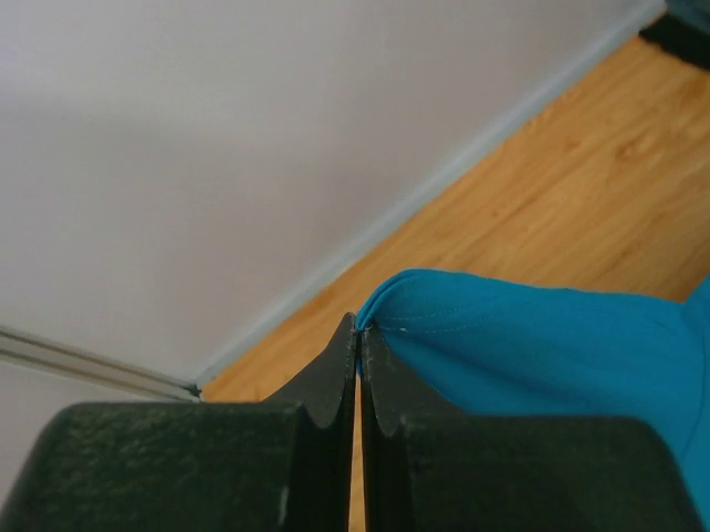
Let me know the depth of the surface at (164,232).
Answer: 552mm.
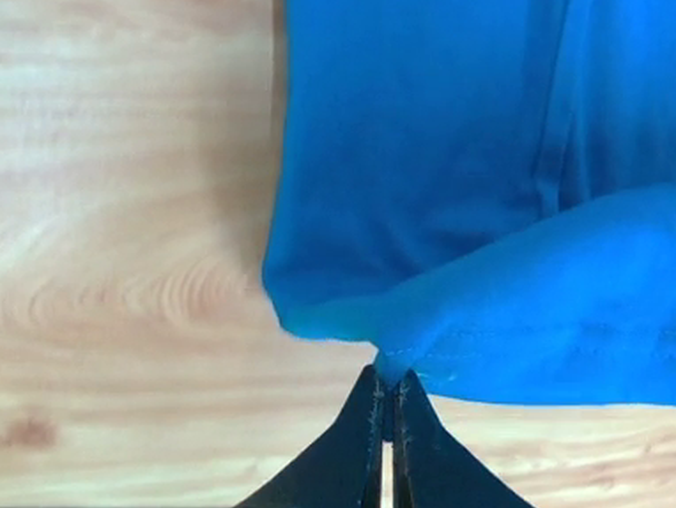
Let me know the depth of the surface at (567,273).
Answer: 172mm.
